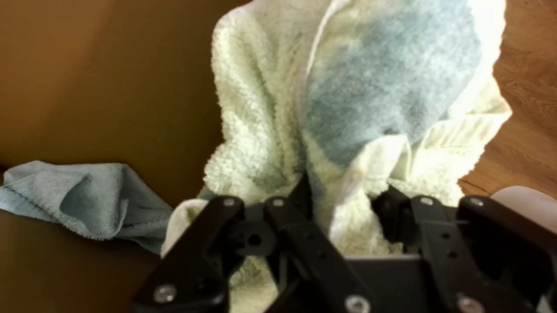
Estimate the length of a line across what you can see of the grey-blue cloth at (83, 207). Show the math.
Actual size ~ 8.4 cm
Opposite edges: (78, 233), (94, 164)
Size in pixels = sqrt((94 - 78)**2 + (233 - 164)**2) = 71 px
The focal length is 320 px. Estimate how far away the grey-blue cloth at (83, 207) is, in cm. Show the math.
Distance = focal length * actual size / size in pixels = 320 * 8.4 / 71 = 37.9 cm
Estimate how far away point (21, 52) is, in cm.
37.5
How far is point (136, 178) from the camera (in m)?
0.402
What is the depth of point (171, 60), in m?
0.381
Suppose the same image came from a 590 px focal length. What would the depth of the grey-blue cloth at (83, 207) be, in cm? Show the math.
Distance = focal length * actual size / size in pixels = 590 * 8.4 / 71 = 69.8 cm
